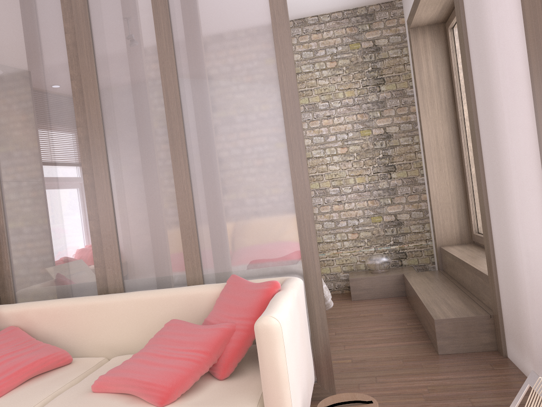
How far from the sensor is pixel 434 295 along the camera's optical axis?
12.5 feet

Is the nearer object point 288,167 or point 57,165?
point 288,167

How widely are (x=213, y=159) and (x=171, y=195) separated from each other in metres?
0.36

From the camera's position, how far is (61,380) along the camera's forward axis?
2.27 meters

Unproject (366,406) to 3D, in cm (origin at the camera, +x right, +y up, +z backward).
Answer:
(36, -78, -180)

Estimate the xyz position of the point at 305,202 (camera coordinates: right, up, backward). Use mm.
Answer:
(195, 8, -2675)

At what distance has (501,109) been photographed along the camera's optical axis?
2.52 m

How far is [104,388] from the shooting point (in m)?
2.00

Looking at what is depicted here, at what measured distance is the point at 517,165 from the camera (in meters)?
2.45

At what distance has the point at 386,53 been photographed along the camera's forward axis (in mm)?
5332

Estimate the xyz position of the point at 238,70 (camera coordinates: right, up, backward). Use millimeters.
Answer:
(-186, 772, -2733)

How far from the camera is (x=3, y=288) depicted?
311 centimetres

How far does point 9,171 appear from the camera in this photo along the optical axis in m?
3.09

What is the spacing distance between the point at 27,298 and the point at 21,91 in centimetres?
136

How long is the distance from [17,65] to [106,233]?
4.14 feet

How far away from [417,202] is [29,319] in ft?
13.4

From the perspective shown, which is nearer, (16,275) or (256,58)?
(256,58)

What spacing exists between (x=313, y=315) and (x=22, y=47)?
2.52 m

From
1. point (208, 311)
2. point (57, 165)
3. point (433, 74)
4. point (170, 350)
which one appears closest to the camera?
point (170, 350)

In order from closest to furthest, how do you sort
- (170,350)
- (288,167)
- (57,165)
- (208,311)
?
(170,350)
(208,311)
(288,167)
(57,165)

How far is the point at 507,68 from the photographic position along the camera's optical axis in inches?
96.1

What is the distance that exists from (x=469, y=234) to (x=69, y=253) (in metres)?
3.79

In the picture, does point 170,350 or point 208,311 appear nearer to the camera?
point 170,350
